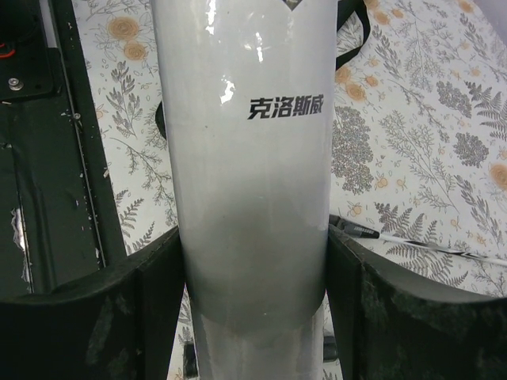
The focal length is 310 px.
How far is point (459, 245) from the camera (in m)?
0.40
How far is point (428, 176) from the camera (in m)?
0.42
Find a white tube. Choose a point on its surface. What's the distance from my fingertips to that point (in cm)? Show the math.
Where the fingertips would meet: at (252, 233), depth ~ 14.9 cm
White tube: at (250, 156), depth ~ 9.0 cm
Ahead = object depth - fingertip depth = 9.0 - 14.9 = -5.9 cm
Right of the fingertips ~ 0.0 cm
Down from the fingertips ~ -3.0 cm
Straight-line distance = sqrt(ahead**2 + right**2 + down**2) = sqrt((-5.9)**2 + 0.0**2 + (-3.0)**2) = 6.6 cm
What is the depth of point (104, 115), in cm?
36.2
